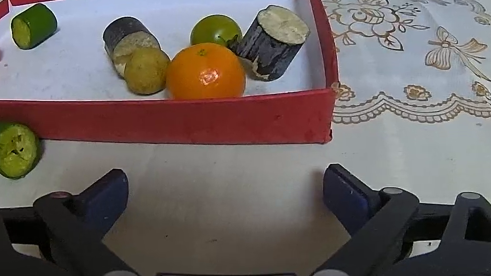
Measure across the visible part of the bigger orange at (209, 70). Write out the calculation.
Real size: about 4.3 cm
Endpoints: (166, 73), (243, 69)
Size in the image = sqrt((243 - 166)^2 + (73 - 69)^2) = 77 px
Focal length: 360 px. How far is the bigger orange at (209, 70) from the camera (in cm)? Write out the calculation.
Distance from the camera = focal length * real size / size in the image = 360 * 4.3 / 77 = 20.1 cm
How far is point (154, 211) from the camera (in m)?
0.153
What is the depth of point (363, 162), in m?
0.167
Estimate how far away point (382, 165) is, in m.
0.163
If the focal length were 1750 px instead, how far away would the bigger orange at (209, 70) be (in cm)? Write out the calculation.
Distance from the camera = focal length * real size / size in the image = 1750 * 4.3 / 77 = 97.7 cm
